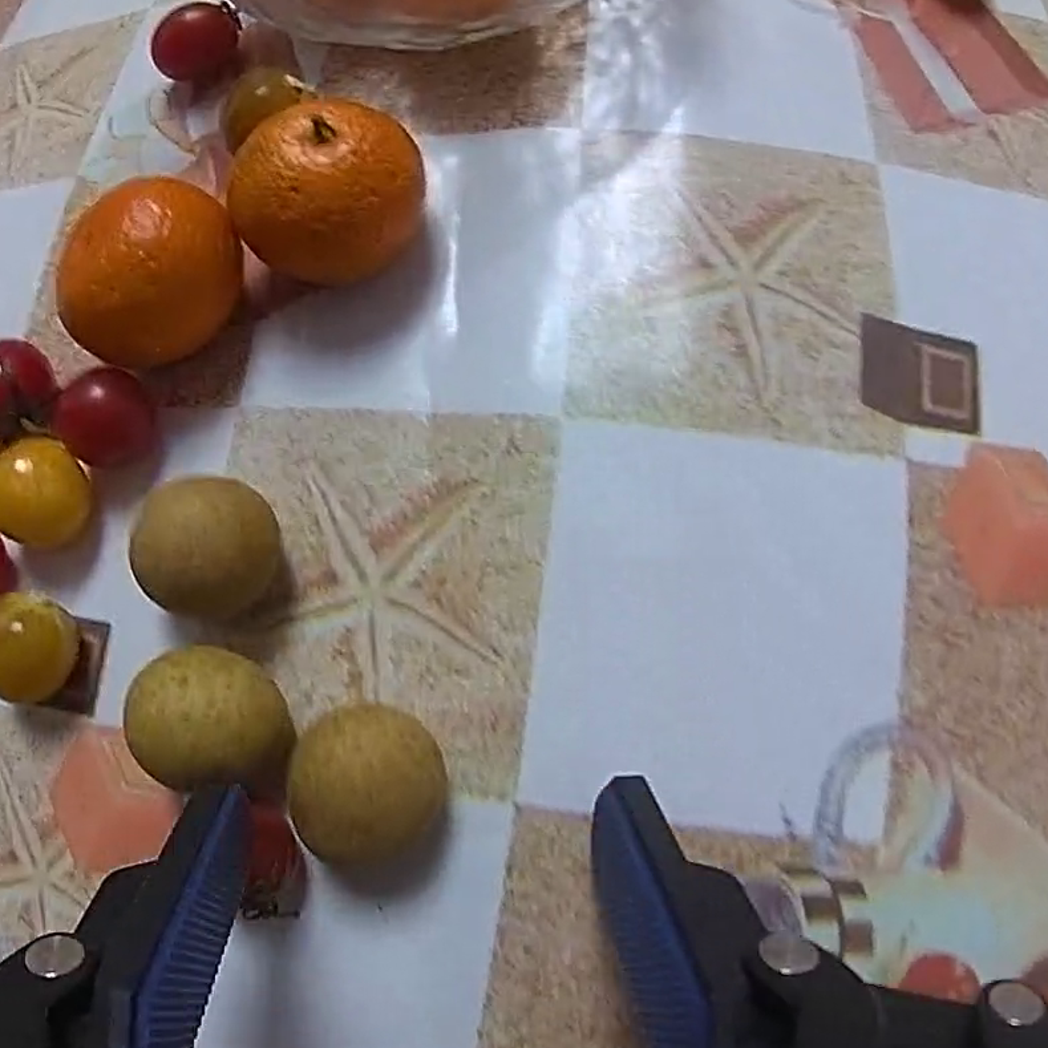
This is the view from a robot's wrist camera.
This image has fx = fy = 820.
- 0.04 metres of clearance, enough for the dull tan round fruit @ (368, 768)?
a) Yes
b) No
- a
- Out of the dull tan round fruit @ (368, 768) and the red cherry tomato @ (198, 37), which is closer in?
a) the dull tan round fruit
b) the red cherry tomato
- a
